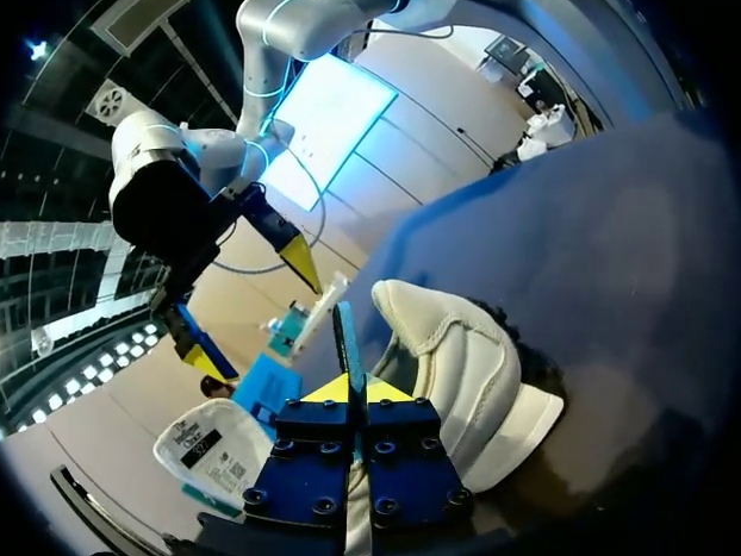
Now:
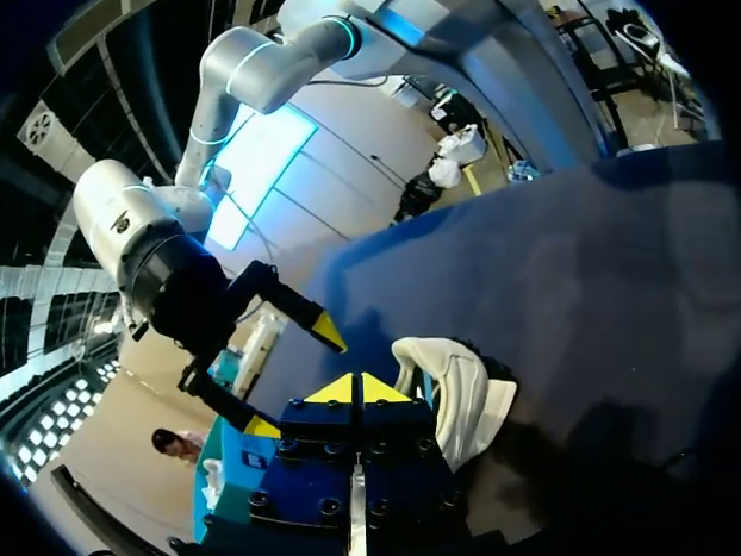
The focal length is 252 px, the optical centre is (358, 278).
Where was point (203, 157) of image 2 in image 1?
[259, 110]
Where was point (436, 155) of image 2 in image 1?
[525, 134]
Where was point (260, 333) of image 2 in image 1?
[329, 296]
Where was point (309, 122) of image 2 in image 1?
[388, 88]
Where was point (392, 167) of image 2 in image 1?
[479, 142]
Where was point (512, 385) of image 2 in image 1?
[558, 402]
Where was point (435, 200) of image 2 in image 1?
hidden
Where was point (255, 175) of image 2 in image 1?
[333, 139]
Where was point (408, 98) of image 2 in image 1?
[492, 73]
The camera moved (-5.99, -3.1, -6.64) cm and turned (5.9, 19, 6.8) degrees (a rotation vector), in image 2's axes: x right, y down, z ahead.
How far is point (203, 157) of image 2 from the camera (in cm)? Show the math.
In image 1: (259, 110)
Lens distortion: too large to triangulate
Estimated depth ≈ 47.7 cm
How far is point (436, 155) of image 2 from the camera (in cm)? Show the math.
In image 1: (525, 134)
Lens distortion: too large to triangulate
Estimated depth ≈ 250.1 cm
